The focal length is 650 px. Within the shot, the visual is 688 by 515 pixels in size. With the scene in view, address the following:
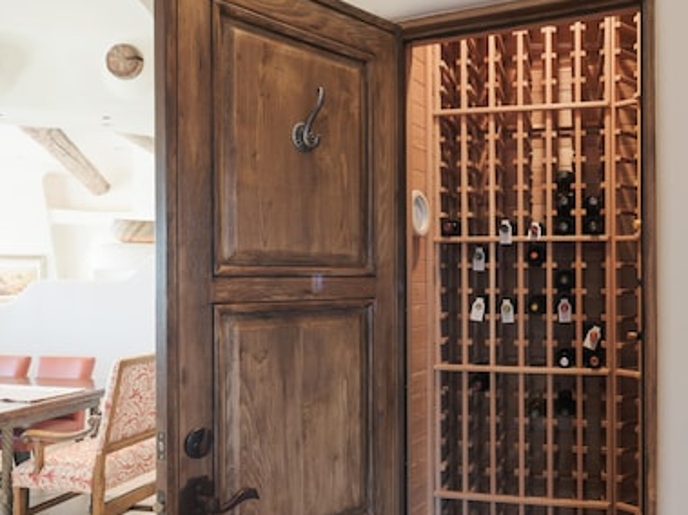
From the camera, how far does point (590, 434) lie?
2.44 metres

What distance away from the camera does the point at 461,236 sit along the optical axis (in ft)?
8.22

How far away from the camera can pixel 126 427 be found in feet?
11.5

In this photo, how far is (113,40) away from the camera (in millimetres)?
5576

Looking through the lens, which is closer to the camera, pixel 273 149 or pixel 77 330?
pixel 273 149

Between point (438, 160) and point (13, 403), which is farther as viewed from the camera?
point (13, 403)

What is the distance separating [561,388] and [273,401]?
4.75 feet

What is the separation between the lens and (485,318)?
253 cm

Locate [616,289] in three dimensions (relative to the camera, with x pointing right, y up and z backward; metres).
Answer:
(1.02, -0.12, -2.32)

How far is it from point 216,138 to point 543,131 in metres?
1.55

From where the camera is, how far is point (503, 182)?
268 cm

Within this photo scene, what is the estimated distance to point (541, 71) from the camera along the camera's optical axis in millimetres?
2621

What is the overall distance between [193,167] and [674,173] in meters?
1.06

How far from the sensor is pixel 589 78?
2499 millimetres

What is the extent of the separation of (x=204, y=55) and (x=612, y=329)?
5.57ft

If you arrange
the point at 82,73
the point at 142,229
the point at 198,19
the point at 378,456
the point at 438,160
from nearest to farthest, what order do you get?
the point at 198,19 < the point at 378,456 < the point at 438,160 < the point at 82,73 < the point at 142,229

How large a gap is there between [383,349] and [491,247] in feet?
3.09

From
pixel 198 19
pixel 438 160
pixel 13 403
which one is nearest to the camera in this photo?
pixel 198 19

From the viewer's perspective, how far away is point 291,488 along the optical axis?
1531 mm

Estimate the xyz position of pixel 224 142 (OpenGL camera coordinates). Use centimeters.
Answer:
(-24, 24, -142)

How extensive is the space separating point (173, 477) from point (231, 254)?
0.46m

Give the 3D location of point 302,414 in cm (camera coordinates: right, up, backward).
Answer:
(-10, -38, -156)

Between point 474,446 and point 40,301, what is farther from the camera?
point 40,301
